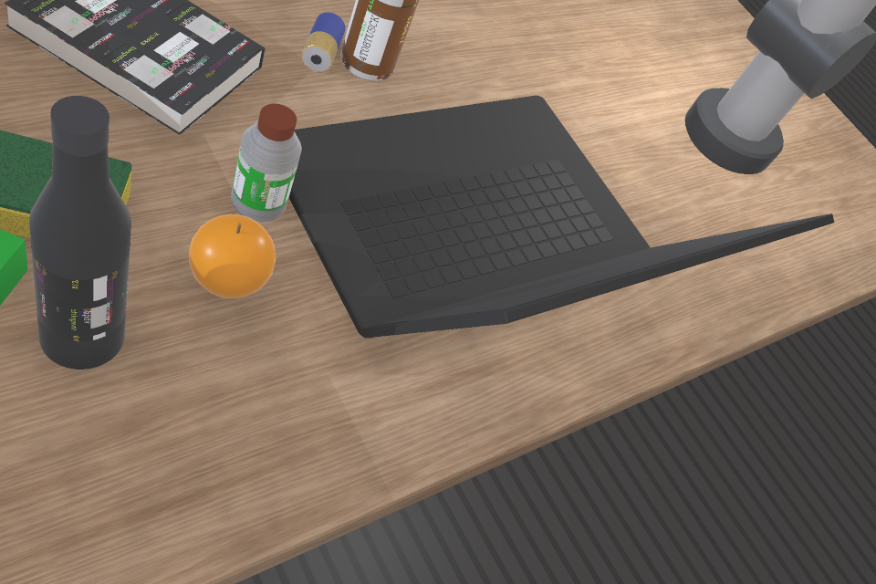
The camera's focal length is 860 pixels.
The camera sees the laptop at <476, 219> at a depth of 83.3 centimetres.
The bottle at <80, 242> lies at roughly 52.2 centimetres from the camera.
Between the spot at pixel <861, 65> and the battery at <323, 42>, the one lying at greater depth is the spot at pixel <861, 65>.
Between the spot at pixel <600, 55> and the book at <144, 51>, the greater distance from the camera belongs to the spot at pixel <600, 55>.
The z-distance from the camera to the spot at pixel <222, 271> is 66.4 centimetres.
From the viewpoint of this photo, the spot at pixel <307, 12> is 95.2 centimetres away.
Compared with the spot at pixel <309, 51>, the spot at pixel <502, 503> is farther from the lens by 60.7 centimetres.
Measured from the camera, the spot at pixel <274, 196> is 74.1 centimetres away.
